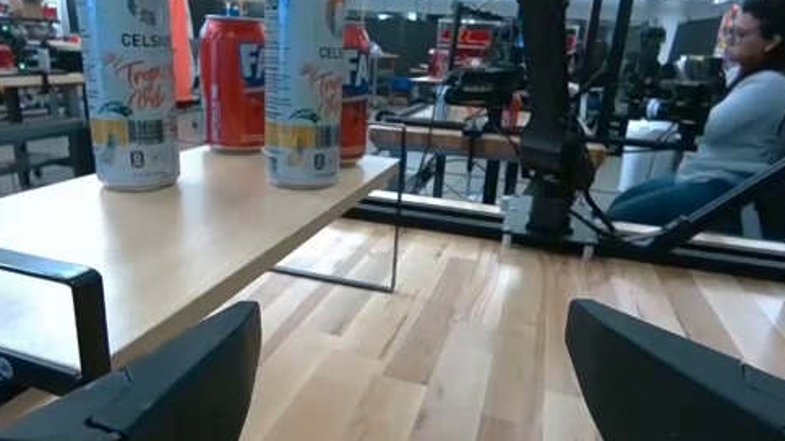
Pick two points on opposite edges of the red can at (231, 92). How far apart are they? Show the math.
Real size: about 11.8 cm
Edge pixels: (231, 17), (231, 149)
Size in the image = 149 - 17 = 132 px
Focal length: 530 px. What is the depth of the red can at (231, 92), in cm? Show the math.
Depth = focal length * real size / size in the image = 530 * 11.8 / 132 = 47.4 cm
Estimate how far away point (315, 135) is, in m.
0.381
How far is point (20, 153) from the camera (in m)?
3.512
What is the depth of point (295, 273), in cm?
61.3
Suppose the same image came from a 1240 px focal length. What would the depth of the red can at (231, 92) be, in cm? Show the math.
Depth = focal length * real size / size in the image = 1240 * 11.8 / 132 = 110.8 cm
